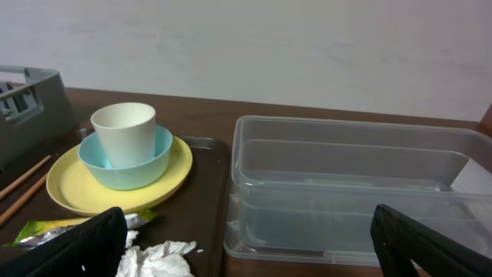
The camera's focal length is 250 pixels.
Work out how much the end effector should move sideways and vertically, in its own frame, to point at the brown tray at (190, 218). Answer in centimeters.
To center the brown tray at (190, 218) on the tool axis, the gripper moves 6.4 cm left and 13.8 cm down.
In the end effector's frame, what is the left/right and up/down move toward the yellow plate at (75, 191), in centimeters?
It's 21.4 cm left and 12.1 cm down in the gripper's frame.
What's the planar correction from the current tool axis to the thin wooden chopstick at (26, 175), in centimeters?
It's 29.5 cm left and 11.4 cm down.
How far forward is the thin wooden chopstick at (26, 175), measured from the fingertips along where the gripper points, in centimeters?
Still 20.8 cm.
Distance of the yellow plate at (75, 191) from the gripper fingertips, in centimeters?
30.6 cm in a straight line.
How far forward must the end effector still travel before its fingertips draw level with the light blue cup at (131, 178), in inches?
Roughly 7.3 in.
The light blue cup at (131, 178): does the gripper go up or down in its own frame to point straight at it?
The gripper should go down.
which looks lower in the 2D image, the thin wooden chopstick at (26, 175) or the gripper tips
In the 2D image, the gripper tips appear lower than the thin wooden chopstick at (26, 175).
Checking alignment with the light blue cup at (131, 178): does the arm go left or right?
The answer is left.
